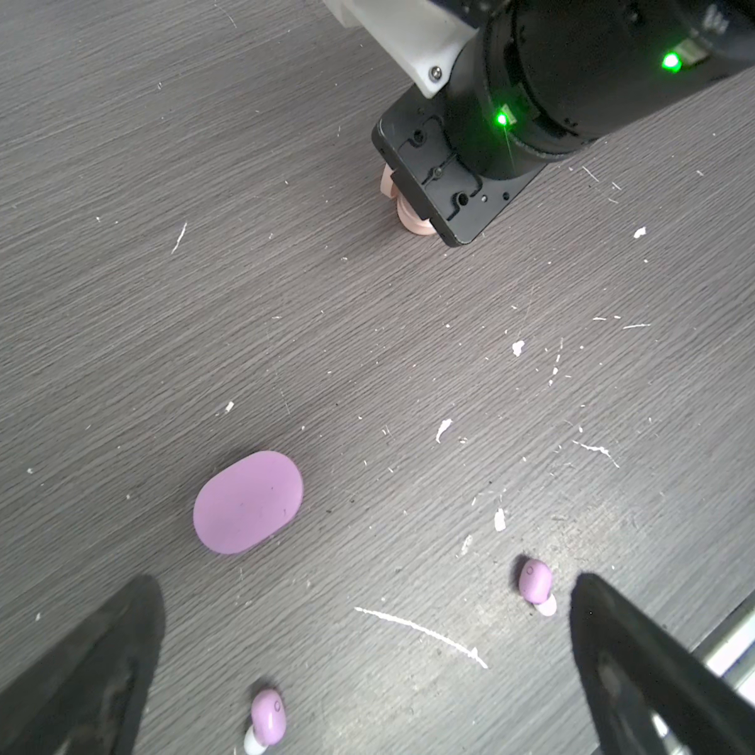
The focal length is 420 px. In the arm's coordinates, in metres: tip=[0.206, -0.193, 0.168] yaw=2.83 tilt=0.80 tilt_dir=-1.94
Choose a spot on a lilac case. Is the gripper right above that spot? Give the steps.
Lilac case: pixel (249, 502)
Where the gripper would land: (339, 550)
Offset right in the image ≈ -0.050 m
Offset up in the image ≈ 0.024 m
Image right, in the arm's axes = (cos(yaw), sin(yaw)) = (cos(2.83), sin(2.83)) = (-0.952, 0.307)
Image up, in the arm's axes = (-sin(yaw), cos(yaw)) = (-0.307, -0.952)
Move = offset right × image right + offset up × image up = -0.050 × (-0.952, 0.307) + 0.024 × (-0.307, -0.952) = (0.040, -0.038) m
Target = tip + move = (0.206, -0.193) + (0.040, -0.038) = (0.246, -0.231) m
Distance to move = √(0.040² + (-0.038)²) = 0.055 m
Lined up (within 0.02 m)? 0.055 ≥ 0.02, so no
